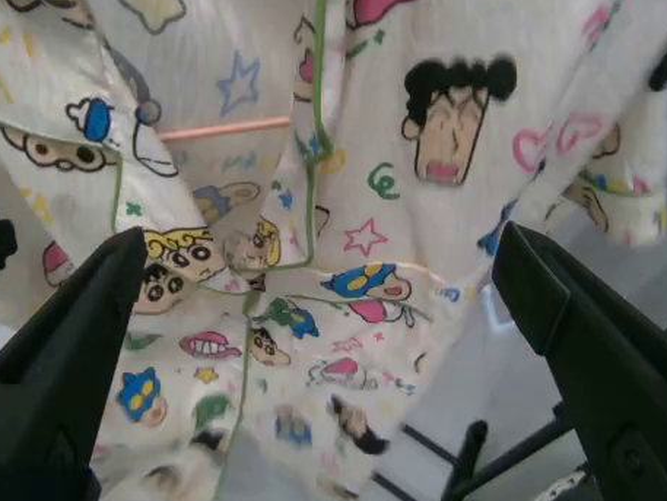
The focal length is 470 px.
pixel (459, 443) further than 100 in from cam No
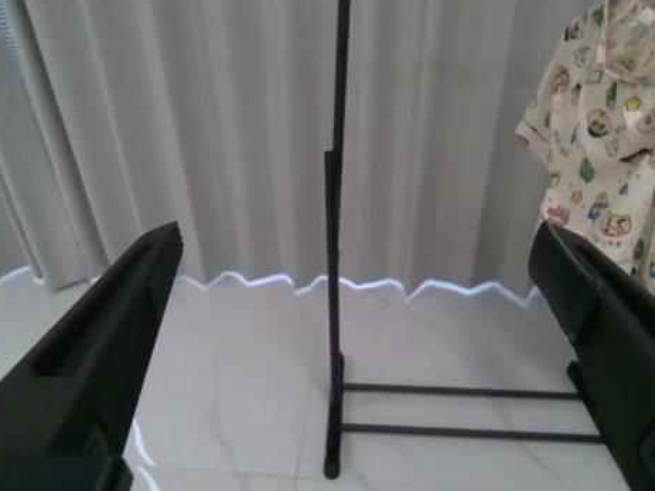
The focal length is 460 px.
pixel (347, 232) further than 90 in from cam No
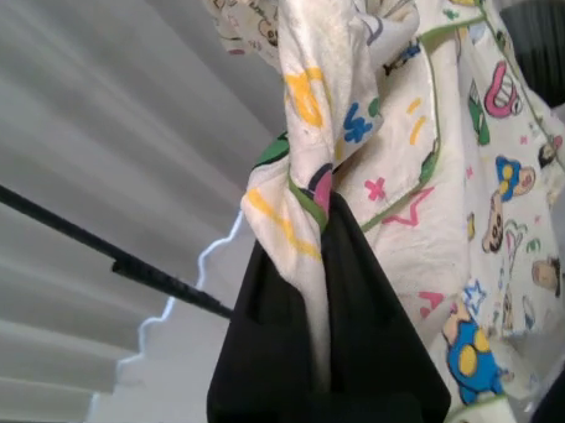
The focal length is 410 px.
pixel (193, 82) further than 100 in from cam No
